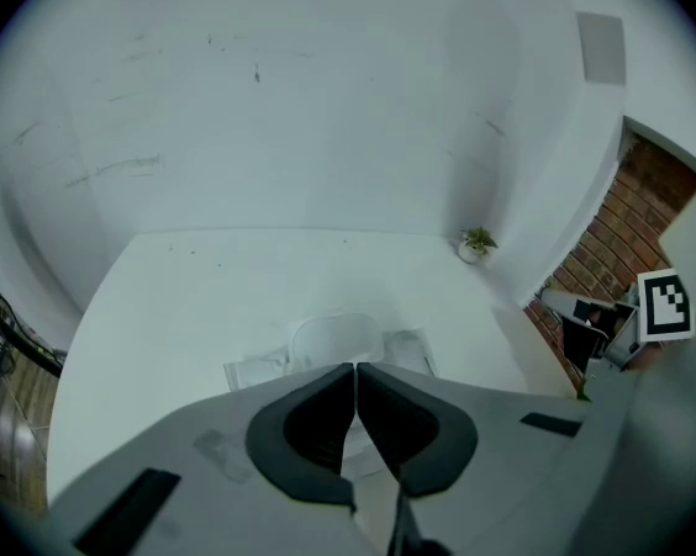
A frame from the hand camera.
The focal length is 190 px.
Q: Tell me which of the spot at (x=436, y=207) and the spot at (x=458, y=164) sits nearer to the lens.
A: The spot at (x=458, y=164)
Q: the depth at the spot at (x=497, y=170)? (Unit: inches)
A: 14 inches
Q: What distance is there between the spot at (x=248, y=237) and the spot at (x=497, y=170)? (Unit: inches)
A: 23 inches
Q: distance from camera to the spot at (x=219, y=153)? (Unit: inches)
A: 8 inches
Q: How far apart, point to point, are the spot at (x=436, y=207) and the spot at (x=226, y=126)? (Unit: inches)
A: 17 inches
